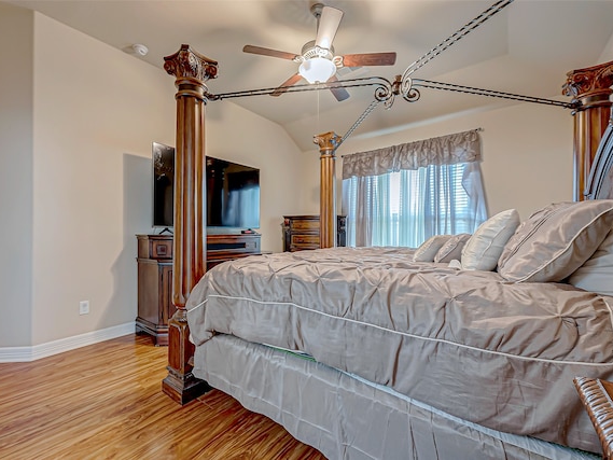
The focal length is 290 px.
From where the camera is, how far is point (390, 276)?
1166 mm

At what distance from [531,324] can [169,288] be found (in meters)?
2.62

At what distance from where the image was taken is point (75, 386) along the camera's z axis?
71.7 inches

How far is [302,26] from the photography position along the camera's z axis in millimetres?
2479

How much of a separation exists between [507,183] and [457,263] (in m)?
2.39

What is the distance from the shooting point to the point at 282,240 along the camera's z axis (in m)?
4.74

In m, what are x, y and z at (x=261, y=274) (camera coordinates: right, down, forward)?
(-0.23, 0.22, 1.46)

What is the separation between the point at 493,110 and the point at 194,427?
4220mm

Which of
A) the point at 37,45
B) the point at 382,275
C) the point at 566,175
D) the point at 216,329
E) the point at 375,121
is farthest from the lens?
the point at 375,121

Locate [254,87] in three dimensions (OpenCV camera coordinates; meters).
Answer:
(-0.64, -1.75, 3.54)

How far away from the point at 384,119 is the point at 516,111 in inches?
60.0

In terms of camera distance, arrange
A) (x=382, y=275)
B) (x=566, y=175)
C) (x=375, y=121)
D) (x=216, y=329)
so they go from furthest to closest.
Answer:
(x=375, y=121) > (x=566, y=175) > (x=216, y=329) > (x=382, y=275)

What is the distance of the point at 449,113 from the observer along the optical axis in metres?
3.81

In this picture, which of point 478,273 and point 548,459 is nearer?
point 548,459

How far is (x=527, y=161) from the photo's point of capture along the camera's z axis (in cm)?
331

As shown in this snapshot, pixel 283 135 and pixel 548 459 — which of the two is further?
pixel 283 135

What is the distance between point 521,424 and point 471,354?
0.67 feet

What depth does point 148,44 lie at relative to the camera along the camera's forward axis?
269 cm

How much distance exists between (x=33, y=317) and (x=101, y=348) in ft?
1.84

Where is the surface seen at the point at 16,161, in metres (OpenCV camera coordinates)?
(-2.28, -0.54, 2.19)

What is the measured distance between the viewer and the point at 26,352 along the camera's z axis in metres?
2.18

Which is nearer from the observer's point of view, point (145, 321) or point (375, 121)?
point (145, 321)

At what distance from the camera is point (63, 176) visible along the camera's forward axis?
94.6 inches
